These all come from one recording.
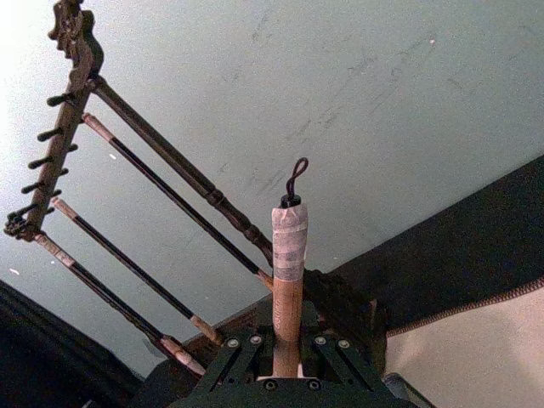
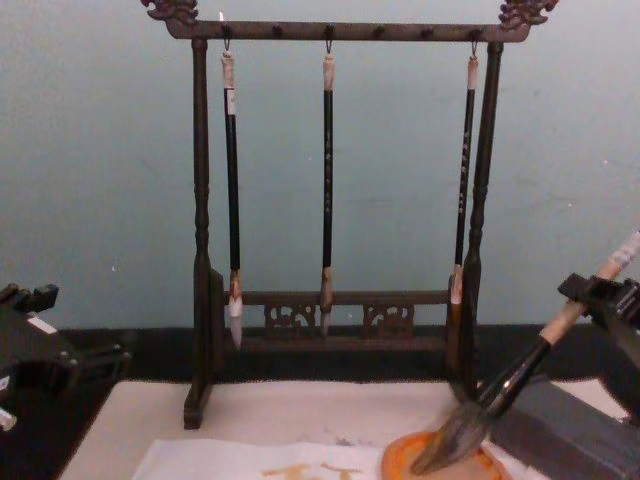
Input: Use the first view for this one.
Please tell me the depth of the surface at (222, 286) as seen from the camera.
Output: About 62.2 cm
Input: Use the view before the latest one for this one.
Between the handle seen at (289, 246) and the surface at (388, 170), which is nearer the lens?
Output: The handle seen at (289, 246)
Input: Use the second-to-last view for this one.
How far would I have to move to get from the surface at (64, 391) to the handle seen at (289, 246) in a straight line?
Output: About 109.9 cm
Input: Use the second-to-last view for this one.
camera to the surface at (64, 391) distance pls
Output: About 91.6 cm
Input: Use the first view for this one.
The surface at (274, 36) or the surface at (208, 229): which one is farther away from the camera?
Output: The surface at (274, 36)
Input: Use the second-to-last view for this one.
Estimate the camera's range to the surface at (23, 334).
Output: About 91.6 cm
